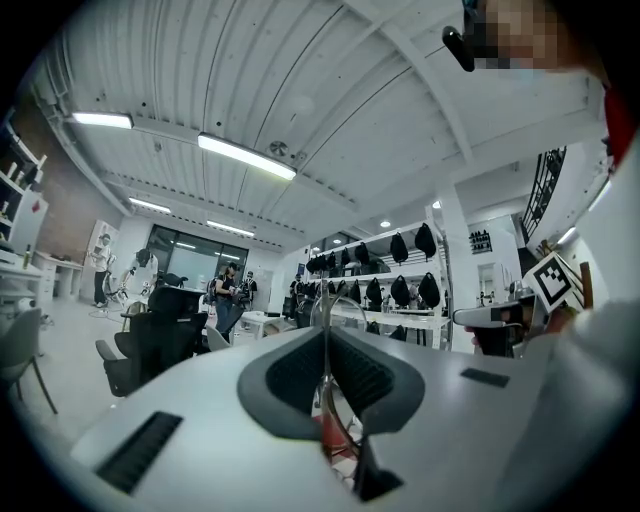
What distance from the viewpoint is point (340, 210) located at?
298.0cm

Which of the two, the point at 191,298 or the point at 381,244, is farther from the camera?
the point at 381,244

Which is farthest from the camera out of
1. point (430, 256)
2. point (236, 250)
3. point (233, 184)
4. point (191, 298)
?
point (236, 250)

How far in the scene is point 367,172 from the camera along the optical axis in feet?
6.455

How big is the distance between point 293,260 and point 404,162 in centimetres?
433.2

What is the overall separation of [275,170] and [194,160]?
1.567m

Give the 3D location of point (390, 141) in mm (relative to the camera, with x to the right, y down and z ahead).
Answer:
(787, -1316, 1438)

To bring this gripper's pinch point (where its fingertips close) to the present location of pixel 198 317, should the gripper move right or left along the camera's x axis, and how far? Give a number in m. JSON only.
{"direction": "left", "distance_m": 0.767}

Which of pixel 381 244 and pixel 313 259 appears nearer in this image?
pixel 381 244

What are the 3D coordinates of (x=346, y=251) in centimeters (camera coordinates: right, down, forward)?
(29.1, -2.7, 186.7)

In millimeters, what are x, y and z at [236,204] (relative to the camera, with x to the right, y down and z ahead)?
(-1931, -1097, 3001)

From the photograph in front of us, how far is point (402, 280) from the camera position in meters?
1.184

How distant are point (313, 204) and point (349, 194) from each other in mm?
752

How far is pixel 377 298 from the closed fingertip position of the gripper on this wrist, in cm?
137.7

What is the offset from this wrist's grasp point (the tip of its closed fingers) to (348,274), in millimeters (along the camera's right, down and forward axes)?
(340, 235, 1932)

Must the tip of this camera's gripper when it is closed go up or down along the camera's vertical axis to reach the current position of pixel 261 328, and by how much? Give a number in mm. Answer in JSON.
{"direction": "down", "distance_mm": 969}

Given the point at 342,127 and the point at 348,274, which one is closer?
the point at 342,127

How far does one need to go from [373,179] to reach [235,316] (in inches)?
104.91

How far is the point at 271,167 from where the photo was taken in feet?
5.087

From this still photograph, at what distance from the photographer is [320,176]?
7.047 feet

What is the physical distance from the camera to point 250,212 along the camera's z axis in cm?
331.1

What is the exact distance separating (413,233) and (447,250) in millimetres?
477

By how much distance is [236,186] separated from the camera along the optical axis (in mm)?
2414

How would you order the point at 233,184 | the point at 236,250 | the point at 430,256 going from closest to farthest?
1. the point at 430,256
2. the point at 233,184
3. the point at 236,250

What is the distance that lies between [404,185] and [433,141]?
74.8 cm

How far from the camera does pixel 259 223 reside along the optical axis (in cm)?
359.0

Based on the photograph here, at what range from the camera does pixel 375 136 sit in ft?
4.635
